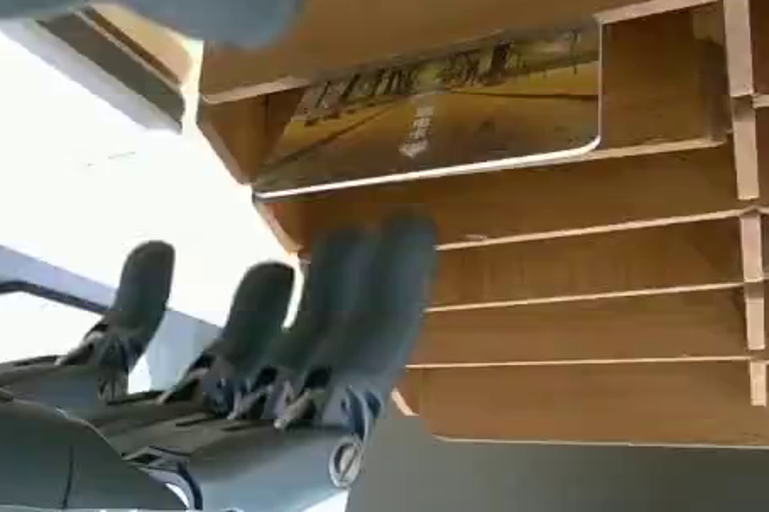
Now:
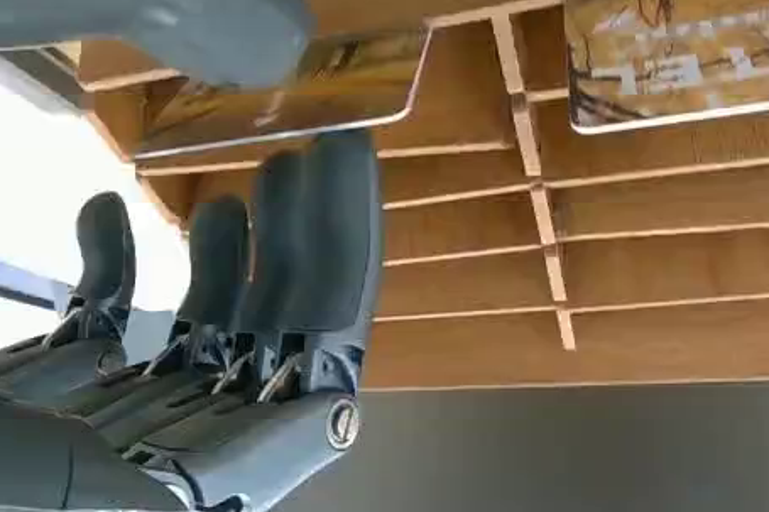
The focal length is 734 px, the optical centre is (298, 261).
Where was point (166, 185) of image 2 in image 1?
[286, 211]
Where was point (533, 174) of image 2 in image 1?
[747, 198]
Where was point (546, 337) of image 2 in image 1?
[731, 390]
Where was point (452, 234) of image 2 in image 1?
[625, 267]
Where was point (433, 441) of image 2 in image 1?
[563, 496]
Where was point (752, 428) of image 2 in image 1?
out of view
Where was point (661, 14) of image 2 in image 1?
out of view
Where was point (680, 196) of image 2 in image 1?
out of view
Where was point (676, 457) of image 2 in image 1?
out of view
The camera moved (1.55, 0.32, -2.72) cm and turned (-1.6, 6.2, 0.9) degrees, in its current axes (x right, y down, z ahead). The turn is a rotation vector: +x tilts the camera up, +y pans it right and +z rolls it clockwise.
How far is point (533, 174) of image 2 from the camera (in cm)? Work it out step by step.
Match in image 1: (747, 198)
Lens distortion: small
Without the rotation = (747, 198) rotated by (1.6, -6.2, -0.9) degrees = (644, 175)
Parallax in x = 644 − 533 = 111 px
Pixels from centre = 644 − 298 = 346 px
Depth = (focal length × move right − pixels from centre × move ahead) / parallax = (734 × 1.55 − 346 × (-2.72)) / 111 = (1137.7 − (-941.12)) / 111 = 2078.82 / 111 = 18.7 cm
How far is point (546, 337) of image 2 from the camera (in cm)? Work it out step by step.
Match in image 1: (731, 390)
Lens distortion: small
Without the rotation = (731, 390) rotated by (1.6, -6.2, -0.9) degrees = (630, 357)
Parallax in x = 630 − 546 = 84 px
Pixels from centre = 630 − 298 = 332 px
Depth = (focal length × move right − pixels from centre × move ahead) / parallax = (734 × 1.55 − 332 × (-2.72)) / 84 = (1137.7 − (-903.04)) / 84 = 2040.74 / 84 = 24.3 cm
